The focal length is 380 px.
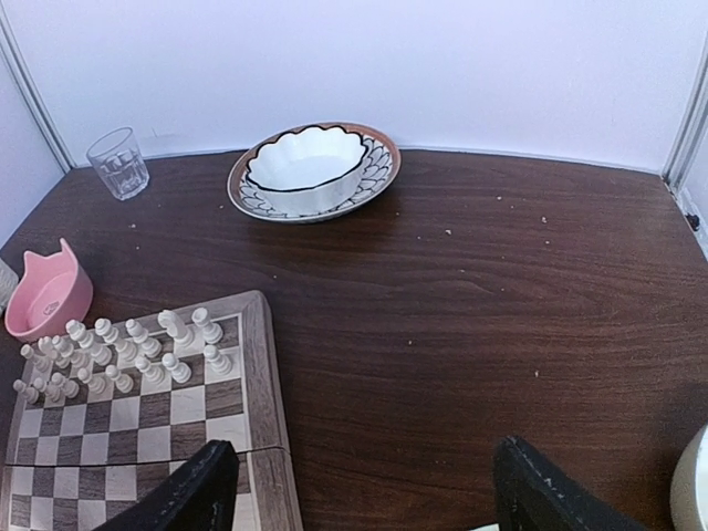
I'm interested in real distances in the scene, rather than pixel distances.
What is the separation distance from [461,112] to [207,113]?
393mm

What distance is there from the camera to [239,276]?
1.214 ft

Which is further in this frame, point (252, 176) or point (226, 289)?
point (252, 176)

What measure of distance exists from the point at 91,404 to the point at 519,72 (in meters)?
0.594

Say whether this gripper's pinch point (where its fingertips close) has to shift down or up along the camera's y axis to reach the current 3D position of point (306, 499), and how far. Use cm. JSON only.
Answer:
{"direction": "down", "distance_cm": 10.8}

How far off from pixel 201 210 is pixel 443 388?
1.195 ft

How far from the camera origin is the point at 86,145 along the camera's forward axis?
624mm

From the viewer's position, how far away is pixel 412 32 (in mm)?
407

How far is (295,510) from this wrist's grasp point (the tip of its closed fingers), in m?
0.157

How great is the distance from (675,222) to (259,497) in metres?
0.530

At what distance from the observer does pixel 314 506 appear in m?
0.218

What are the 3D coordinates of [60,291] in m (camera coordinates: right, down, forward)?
(-0.379, 0.037, 0.370)

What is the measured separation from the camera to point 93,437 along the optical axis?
230mm

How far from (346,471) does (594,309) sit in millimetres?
256

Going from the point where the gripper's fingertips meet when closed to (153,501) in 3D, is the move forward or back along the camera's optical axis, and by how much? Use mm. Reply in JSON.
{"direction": "back", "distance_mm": 35}

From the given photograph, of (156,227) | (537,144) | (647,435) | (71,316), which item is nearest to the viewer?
(647,435)

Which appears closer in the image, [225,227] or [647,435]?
[647,435]

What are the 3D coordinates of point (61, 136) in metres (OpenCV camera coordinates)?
(-0.658, -0.278, 0.615)

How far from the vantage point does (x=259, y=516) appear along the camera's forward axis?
0.636 ft

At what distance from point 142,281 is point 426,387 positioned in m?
0.326

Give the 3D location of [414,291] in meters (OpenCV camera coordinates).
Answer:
(0.049, 0.026, 0.335)

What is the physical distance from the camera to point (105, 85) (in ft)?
1.697

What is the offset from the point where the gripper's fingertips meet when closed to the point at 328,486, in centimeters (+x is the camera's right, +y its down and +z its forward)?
(-2.3, 10.0, 13.5)

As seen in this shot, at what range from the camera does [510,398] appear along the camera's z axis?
0.839ft

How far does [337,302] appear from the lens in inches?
13.18

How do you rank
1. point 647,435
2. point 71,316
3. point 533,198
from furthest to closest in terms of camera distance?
point 533,198 → point 71,316 → point 647,435

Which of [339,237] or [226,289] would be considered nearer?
[226,289]
